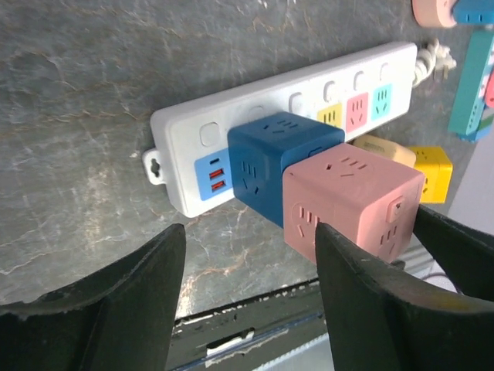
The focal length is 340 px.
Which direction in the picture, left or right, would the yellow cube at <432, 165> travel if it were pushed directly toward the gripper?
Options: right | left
left

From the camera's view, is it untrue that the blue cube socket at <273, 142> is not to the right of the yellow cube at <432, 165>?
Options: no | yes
no

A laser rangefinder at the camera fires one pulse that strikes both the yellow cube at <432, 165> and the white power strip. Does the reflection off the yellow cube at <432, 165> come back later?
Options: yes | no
yes

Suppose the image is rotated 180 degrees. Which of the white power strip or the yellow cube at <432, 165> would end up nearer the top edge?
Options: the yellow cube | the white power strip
the yellow cube

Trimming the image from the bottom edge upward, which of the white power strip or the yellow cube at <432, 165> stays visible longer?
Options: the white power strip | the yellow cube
the white power strip

